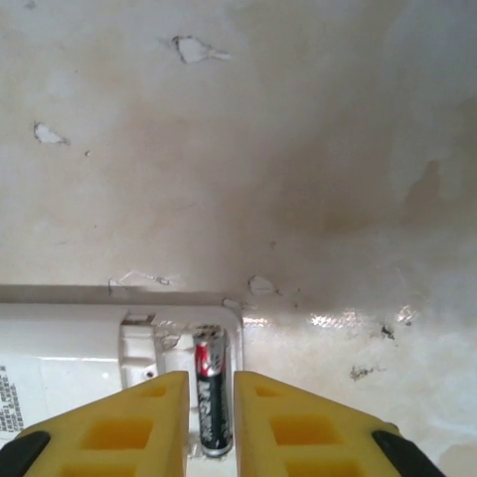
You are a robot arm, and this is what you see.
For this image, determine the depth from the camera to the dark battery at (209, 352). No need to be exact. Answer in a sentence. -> The camera is 12 centimetres from the dark battery at (209, 352).
